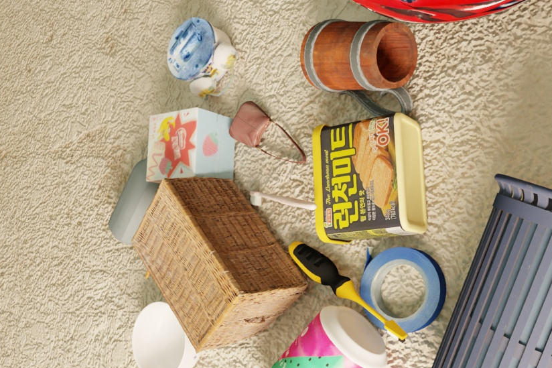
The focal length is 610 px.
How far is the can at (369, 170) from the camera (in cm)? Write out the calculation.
Opposite edges: (370, 118), (369, 238)
True span ≈ 13.1 cm
Span in pixels = √((370 − 369)² + (238 − 118)²) = 120 px
Distance = focal length × true span / span in pixels = 610 × 13.1 / 120 = 66.6 cm
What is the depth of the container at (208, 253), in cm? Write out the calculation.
Opposite edges: (160, 183), (266, 328)
True span ≈ 21.9 cm
Span in pixels = √((266 − 160)² + (328 − 183)²) = 180 px
Distance = focal length × true span / span in pixels = 610 × 21.9 / 180 = 74.2 cm
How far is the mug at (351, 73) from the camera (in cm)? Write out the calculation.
Opposite edges: (300, 64), (416, 64)
True span ≈ 12.8 cm
Span in pixels = 416 − 300 = 116 px
Distance = focal length × true span / span in pixels = 610 × 12.8 / 116 = 67.3 cm
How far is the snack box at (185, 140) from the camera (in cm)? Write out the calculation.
Opposite edges: (147, 144), (234, 144)
True span ≈ 11.8 cm
Span in pixels = 234 − 147 = 87 px
Distance = focal length × true span / span in pixels = 610 × 11.8 / 87 = 82.7 cm
